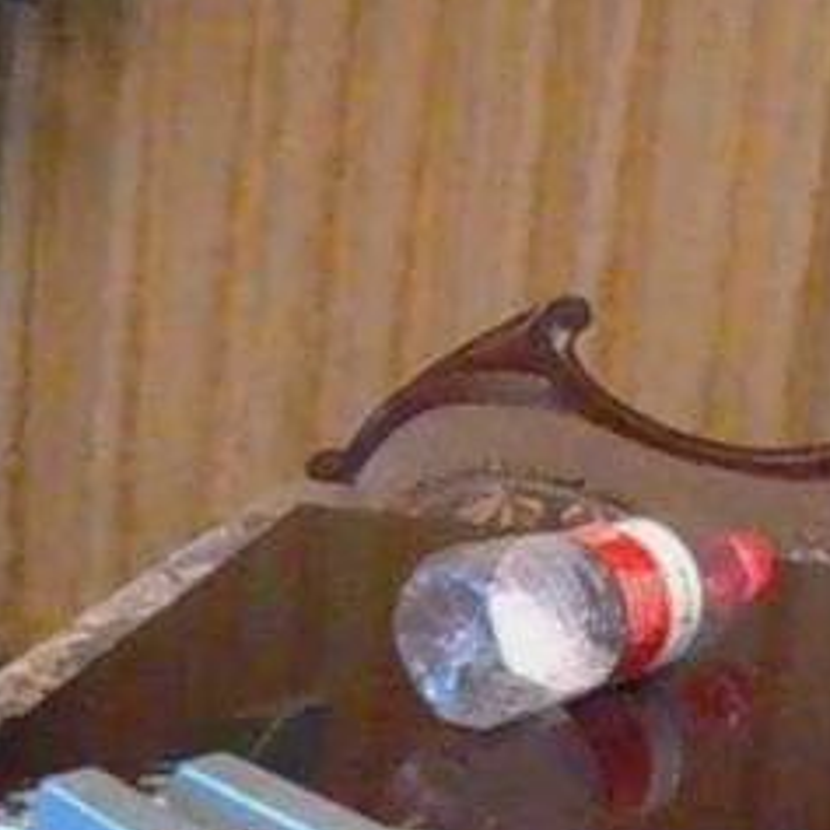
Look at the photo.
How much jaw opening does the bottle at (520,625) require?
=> 0.061 meters
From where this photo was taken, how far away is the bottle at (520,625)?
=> 0.481 meters
